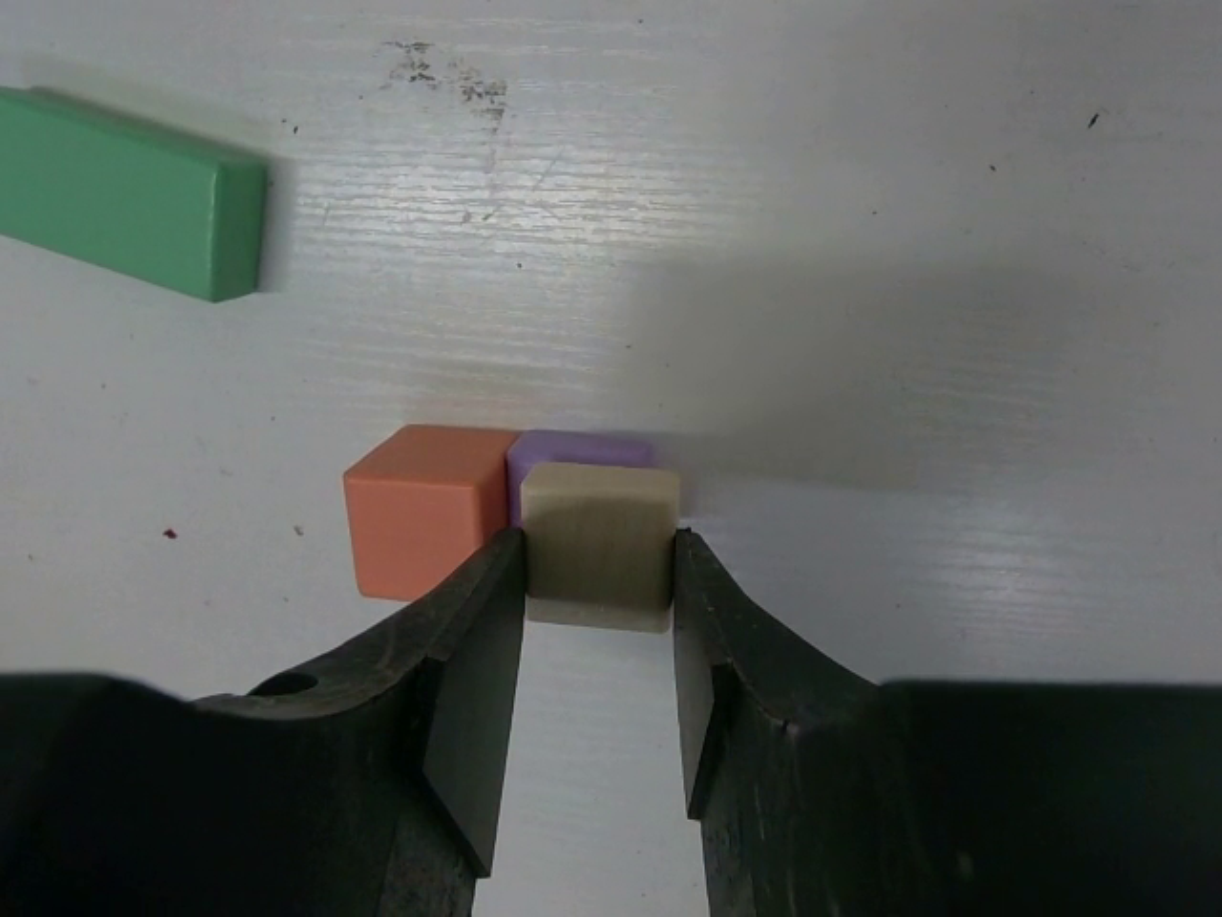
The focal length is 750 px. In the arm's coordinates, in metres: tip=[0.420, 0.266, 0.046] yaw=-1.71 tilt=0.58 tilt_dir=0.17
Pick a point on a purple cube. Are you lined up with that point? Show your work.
Purple cube: at (537, 447)
Spot straight below the gripper: (598, 549)
Gap right in the picture ≈ -0.018 m
Gap up in the picture ≈ 0.014 m
Picture right, in the arm's axes = (cos(yaw), sin(yaw)) = (cos(-1.71), sin(-1.71)) = (-0.139, -0.990)
Picture up, in the arm's axes = (-sin(yaw), cos(yaw)) = (0.990, -0.139)
Move = gap right × picture right + gap up × picture up = -0.018 × (-0.139, -0.990) + 0.014 × (0.990, -0.139) = (0.016, 0.016) m
New position = tip + move = (0.420, 0.266) + (0.016, 0.016) = (0.436, 0.282) m
Distance to move = √(0.016² + 0.016²) = 0.023 m
Lined up (within 0.02 m)? 0.023 ≥ 0.02, so no
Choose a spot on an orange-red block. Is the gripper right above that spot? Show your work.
Orange-red block: at (426, 497)
Spot straight below the gripper: (598, 549)
Gap right in the picture ≈ -0.034 m
Gap up in the picture ≈ 0.010 m
Picture right, in the arm's axes = (cos(yaw), sin(yaw)) = (cos(-1.71), sin(-1.71)) = (-0.139, -0.990)
Picture up, in the arm's axes = (-sin(yaw), cos(yaw)) = (0.990, -0.139)
Move = gap right × picture right + gap up × picture up = -0.034 × (-0.139, -0.990) + 0.010 × (0.990, -0.139) = (0.015, 0.032) m
New position = tip + move = (0.420, 0.266) + (0.015, 0.032) = (0.435, 0.298) m
Distance to move = √(0.015² + 0.032²) = 0.035 m
Lined up (within 0.02 m)? 0.035 ≥ 0.02, so no
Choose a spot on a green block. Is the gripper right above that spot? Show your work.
Green block: at (128, 195)
Spot straight below the gripper: (598, 549)
Gap right in the picture ≈ -0.100 m
Gap up in the picture ≈ 0.067 m
Picture right, in the arm's axes = (cos(yaw), sin(yaw)) = (cos(-1.71), sin(-1.71)) = (-0.139, -0.990)
Picture up, in the arm's axes = (-sin(yaw), cos(yaw)) = (0.990, -0.139)
Move = gap right × picture right + gap up × picture up = -0.100 × (-0.139, -0.990) + 0.067 × (0.990, -0.139) = (0.080, 0.090) m
New position = tip + move = (0.420, 0.266) + (0.080, 0.090) = (0.500, 0.356) m
Distance to move = √(0.080² + 0.090²) = 0.120 m
Lined up (within 0.02 m)? 0.120 ≥ 0.02, so no
